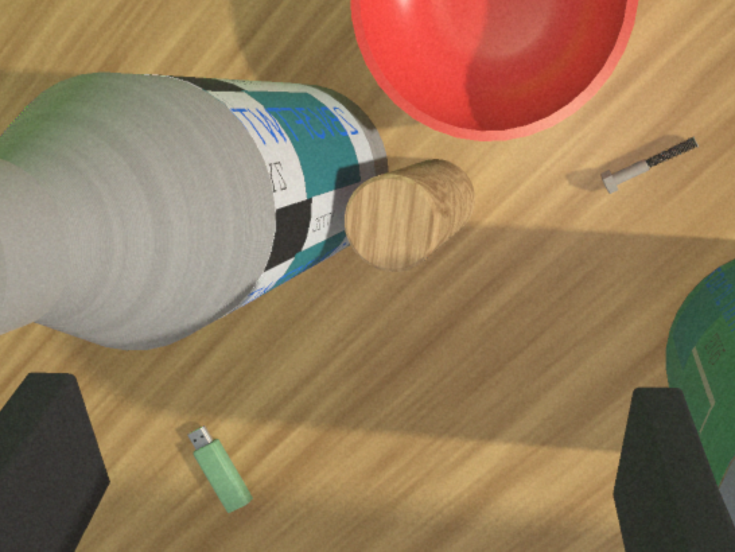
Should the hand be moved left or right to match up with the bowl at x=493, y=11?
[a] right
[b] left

[a] right

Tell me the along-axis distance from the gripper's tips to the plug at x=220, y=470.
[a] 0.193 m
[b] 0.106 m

[b] 0.106 m

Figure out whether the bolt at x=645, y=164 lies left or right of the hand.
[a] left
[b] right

[b] right

